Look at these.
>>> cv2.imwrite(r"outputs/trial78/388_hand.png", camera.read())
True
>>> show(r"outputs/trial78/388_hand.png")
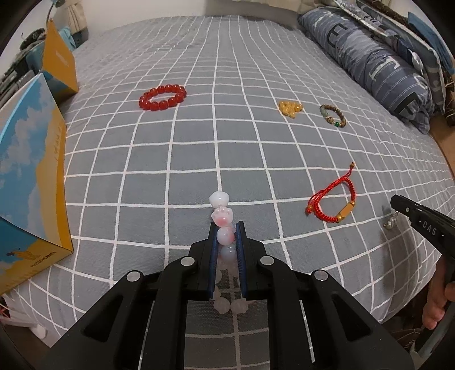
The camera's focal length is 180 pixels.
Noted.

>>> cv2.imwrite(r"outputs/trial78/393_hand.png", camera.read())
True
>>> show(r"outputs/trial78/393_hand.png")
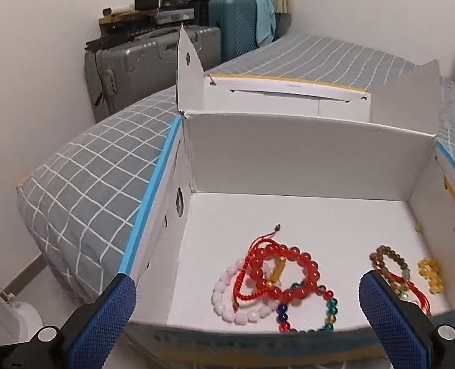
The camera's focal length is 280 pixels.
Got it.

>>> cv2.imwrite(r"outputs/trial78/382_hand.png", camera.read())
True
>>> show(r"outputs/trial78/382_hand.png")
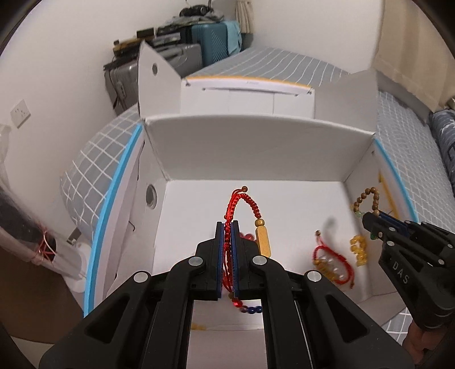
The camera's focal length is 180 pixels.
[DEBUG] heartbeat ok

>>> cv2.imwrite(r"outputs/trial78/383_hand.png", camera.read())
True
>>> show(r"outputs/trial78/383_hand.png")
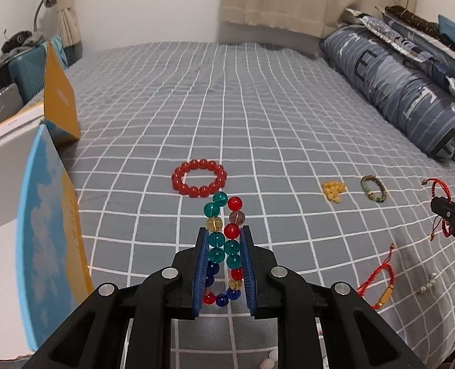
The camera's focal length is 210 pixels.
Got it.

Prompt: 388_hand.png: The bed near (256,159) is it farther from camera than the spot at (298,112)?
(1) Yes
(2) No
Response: 2

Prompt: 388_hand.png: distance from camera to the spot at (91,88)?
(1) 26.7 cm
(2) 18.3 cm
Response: 1

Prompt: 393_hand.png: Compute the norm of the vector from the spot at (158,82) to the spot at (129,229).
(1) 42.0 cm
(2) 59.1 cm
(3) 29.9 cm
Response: 2

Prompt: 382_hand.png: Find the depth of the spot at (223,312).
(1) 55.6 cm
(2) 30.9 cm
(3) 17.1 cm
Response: 3

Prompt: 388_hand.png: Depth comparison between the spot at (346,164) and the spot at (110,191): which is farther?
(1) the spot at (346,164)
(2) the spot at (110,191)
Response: 1

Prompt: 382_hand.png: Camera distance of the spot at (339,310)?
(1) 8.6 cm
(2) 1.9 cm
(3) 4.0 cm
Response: 3

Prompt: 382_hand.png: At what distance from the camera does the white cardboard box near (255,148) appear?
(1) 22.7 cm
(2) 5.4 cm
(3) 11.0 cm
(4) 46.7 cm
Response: 1

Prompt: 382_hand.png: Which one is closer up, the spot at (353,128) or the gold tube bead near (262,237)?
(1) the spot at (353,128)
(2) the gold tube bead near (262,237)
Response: 2

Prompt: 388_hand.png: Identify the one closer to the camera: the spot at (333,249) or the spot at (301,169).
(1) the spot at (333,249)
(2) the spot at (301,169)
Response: 1

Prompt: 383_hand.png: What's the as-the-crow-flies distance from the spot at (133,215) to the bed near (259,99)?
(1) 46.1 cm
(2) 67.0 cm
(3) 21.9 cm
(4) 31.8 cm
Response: 1

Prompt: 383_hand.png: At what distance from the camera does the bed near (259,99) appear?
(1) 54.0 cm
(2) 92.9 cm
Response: 1

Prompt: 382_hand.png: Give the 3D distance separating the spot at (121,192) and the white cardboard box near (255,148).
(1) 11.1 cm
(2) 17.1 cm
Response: 2

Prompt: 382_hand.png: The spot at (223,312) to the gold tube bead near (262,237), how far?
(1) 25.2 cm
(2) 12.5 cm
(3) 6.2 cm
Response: 2

